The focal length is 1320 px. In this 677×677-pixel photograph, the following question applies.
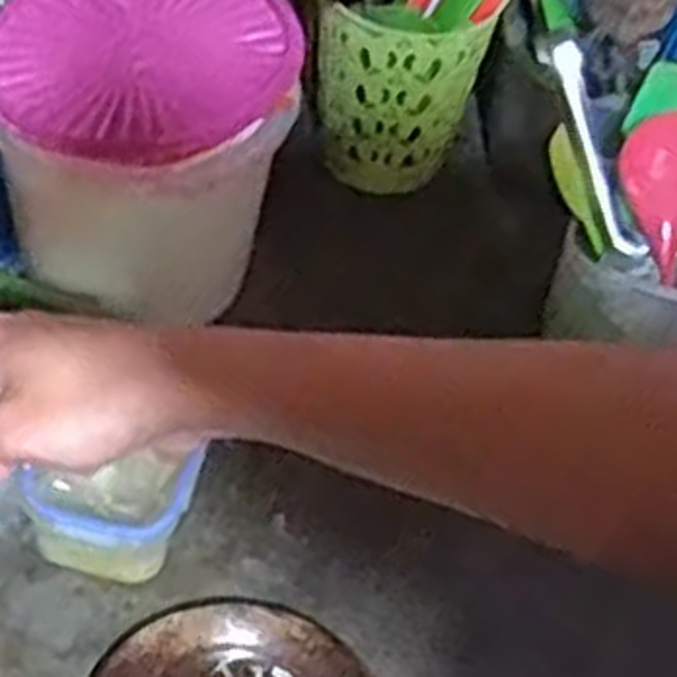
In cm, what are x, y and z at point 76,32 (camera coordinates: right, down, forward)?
(-17.1, -20.0, 85.8)

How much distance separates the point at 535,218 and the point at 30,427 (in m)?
0.66

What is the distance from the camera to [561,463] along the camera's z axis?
483mm

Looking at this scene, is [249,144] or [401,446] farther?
[249,144]

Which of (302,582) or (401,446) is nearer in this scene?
(401,446)

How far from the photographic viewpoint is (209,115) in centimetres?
82.1

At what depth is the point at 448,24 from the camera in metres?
0.95

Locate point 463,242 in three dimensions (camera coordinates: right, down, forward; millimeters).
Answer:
(99, -77, 1070)

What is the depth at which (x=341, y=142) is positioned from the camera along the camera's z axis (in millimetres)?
1070

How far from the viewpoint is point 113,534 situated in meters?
0.78

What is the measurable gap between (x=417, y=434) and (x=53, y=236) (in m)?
0.46

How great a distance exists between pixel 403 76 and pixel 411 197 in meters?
0.14

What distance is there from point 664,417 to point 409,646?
1.401 ft

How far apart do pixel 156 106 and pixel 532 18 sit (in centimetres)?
36.6

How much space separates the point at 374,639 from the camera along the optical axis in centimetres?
85.1

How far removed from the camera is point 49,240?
2.928 feet

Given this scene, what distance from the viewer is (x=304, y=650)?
0.82 meters

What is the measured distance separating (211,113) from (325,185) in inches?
10.28

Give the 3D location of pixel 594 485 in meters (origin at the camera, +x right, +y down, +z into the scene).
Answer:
(0.092, 0.053, 0.482)

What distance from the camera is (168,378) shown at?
18.64 inches
